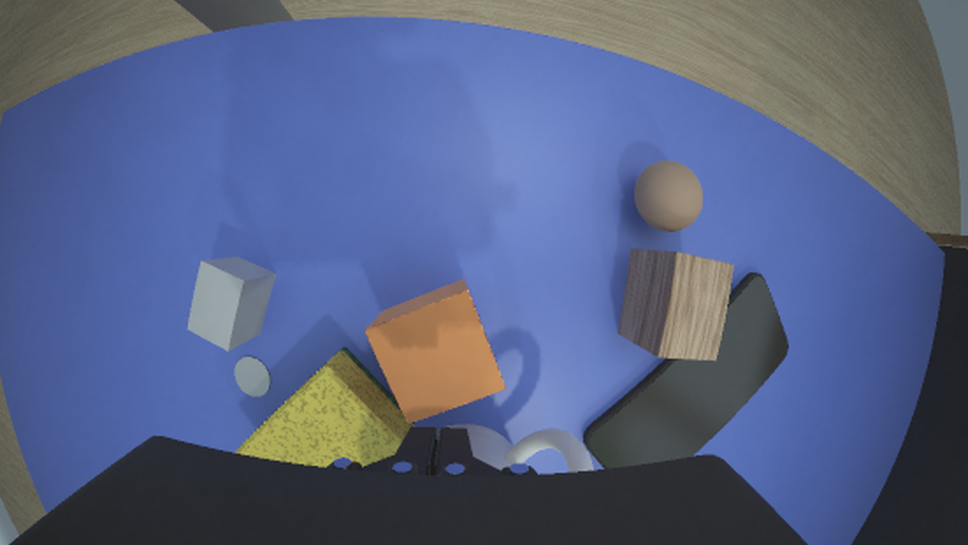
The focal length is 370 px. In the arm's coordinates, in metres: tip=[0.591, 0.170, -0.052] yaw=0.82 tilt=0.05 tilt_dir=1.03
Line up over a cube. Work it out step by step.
Cube: pixel (434, 352)
Where the gripper would land: (441, 390)
Error right in the picture ~ -0.002 m
Error up in the picture ~ 0.016 m
Picture right, in the arm's axes = (cos(yaw), sin(yaw)) = (cos(0.82), sin(0.82)) = (0.682, 0.731)
Picture up, in the arm's axes = (-sin(yaw), cos(yaw)) = (-0.731, 0.682)
Move = error right * picture right + error up * picture up = -0.002 * (0.682, 0.731) + 0.016 * (-0.731, 0.682) = (-0.013, 0.009) m
Target = tip + move = (0.591, 0.170) + (-0.013, 0.009) = (0.578, 0.179) m
Length of the move = sqrt((-0.013)**2 + 0.009**2) = 0.016 m
Lined up before moving (within 0.02 m)? 0.016 < 0.02, so yes
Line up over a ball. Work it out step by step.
Ball: pixel (668, 196)
Where the gripper would land: (441, 390)
Error right in the picture ~ 0.106 m
Error up in the picture ~ 0.084 m
Picture right, in the arm's axes = (cos(yaw), sin(yaw)) = (cos(0.82), sin(0.82)) = (0.682, 0.731)
Picture up, in the arm's axes = (-sin(yaw), cos(yaw)) = (-0.731, 0.682)
Move = error right * picture right + error up * picture up = 0.106 * (0.682, 0.731) + 0.084 * (-0.731, 0.682) = (0.011, 0.135) m
Target = tip + move = (0.591, 0.170) + (0.011, 0.135) = (0.602, 0.305) m
Length of the move = sqrt(0.011**2 + 0.135**2) = 0.135 m
Lined up before moving (within 0.02 m)? 0.135 >= 0.02, so no
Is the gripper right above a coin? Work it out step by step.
Coin: pixel (252, 377)
Where the gripper would land: (441, 390)
Error right in the picture ~ -0.114 m
Error up in the picture ~ -0.014 m (measured parallel to the ground, though from here the point appears above the landing spot)
Picture right, in the arm's axes = (cos(yaw), sin(yaw)) = (cos(0.82), sin(0.82)) = (0.682, 0.731)
Picture up, in the arm's axes = (-sin(yaw), cos(yaw)) = (-0.731, 0.682)
Move = error right * picture right + error up * picture up = -0.114 * (0.682, 0.731) + (-0.014) * (-0.731, 0.682) = (-0.068, -0.093) m
Target = tip + move = (0.591, 0.170) + (-0.068, -0.093) = (0.523, 0.077) m
Length of the move = sqrt((-0.068)**2 + (-0.093)**2) = 0.115 m
Lined up (within 0.02 m)? 0.115 >= 0.02, so no
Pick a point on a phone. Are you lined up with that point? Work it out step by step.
Phone: pixel (694, 389)
Where the gripper would land: (441, 390)
Error right in the picture ~ 0.153 m
Error up in the picture ~ -0.026 m
Picture right, in the arm's axes = (cos(yaw), sin(yaw)) = (cos(0.82), sin(0.82)) = (0.682, 0.731)
Picture up, in the arm's axes = (-sin(yaw), cos(yaw)) = (-0.731, 0.682)
Move = error right * picture right + error up * picture up = 0.153 * (0.682, 0.731) + (-0.026) * (-0.731, 0.682) = (0.123, 0.094) m
Target = tip + move = (0.591, 0.170) + (0.123, 0.094) = (0.714, 0.264) m
Length of the move = sqrt(0.123**2 + 0.094**2) = 0.155 m
Lined up (within 0.02 m)? 0.155 >= 0.02, so no
